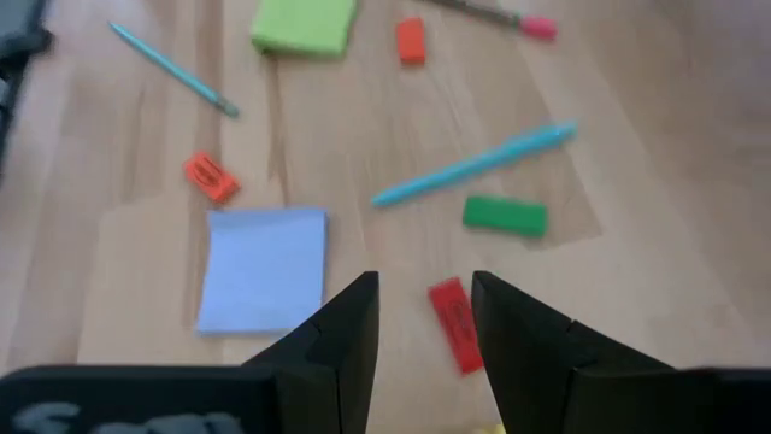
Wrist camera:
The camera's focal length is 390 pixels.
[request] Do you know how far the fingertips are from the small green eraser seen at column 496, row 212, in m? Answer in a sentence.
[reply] The small green eraser seen at column 496, row 212 is located 0.145 meters from the end effector's fingertips.
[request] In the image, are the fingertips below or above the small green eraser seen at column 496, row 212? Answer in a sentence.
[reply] The fingertips appear below the small green eraser seen at column 496, row 212 in the image.
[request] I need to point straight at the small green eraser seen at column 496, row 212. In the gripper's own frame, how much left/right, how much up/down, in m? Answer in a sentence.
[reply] Aligning the claw with the small green eraser seen at column 496, row 212 in the tool frame takes 0.057 meters to the right and 0.025 meters down.
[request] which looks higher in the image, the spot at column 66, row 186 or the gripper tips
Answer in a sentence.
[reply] In the image, the spot at column 66, row 186 appears higher than the gripper tips.
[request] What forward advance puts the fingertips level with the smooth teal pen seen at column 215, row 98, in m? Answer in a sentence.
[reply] Along the gripper's pointing direction, the smooth teal pen seen at column 215, row 98 lies ahead of the fingertips by 0.224 meters.
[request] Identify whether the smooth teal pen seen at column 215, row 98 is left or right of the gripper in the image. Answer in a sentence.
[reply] To center on the smooth teal pen seen at column 215, row 98, the arm must translate left.
